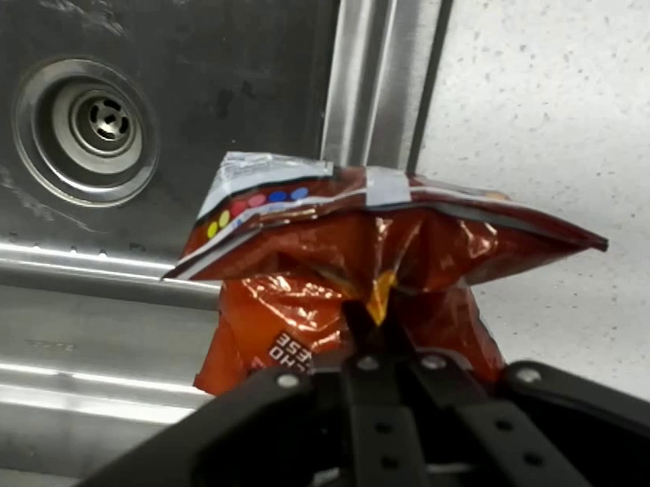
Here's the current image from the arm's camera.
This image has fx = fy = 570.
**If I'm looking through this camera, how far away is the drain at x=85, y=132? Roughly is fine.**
47 cm

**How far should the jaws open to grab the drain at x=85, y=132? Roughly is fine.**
11 cm

